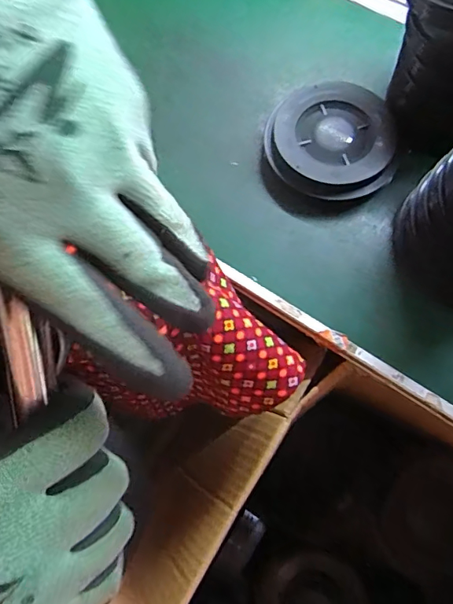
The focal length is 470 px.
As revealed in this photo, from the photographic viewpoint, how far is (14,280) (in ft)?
0.44

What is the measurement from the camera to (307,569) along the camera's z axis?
56.0 centimetres

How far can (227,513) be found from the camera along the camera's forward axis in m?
0.37

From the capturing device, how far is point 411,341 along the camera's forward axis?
0.39m

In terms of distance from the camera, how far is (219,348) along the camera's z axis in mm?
308

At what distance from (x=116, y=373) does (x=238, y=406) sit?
0.667 ft

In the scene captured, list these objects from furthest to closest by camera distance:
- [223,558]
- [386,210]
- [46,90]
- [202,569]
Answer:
1. [223,558]
2. [386,210]
3. [202,569]
4. [46,90]

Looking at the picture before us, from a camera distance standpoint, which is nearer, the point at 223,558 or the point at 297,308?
the point at 297,308

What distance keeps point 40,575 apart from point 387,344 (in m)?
0.30

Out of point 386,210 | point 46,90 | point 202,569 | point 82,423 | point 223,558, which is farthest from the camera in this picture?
point 223,558

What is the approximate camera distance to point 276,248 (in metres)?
0.41

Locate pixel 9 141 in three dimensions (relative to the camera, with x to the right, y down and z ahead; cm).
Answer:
(-5.5, -4.1, 11.9)

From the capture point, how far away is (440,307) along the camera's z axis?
386mm

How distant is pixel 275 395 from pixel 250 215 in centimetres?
16.9

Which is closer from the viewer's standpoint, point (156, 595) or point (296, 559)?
point (156, 595)

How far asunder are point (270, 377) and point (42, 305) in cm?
21.3

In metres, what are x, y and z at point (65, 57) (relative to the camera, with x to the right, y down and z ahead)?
(-0.044, -0.067, 0.129)

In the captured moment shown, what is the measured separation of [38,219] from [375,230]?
344 mm

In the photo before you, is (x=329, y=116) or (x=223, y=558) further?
(x=223, y=558)

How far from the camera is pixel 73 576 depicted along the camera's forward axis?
0.18 m

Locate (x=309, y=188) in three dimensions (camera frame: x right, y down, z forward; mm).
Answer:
(72, -99, 409)

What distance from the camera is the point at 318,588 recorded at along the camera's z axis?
0.55 metres

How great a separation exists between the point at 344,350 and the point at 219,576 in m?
0.38
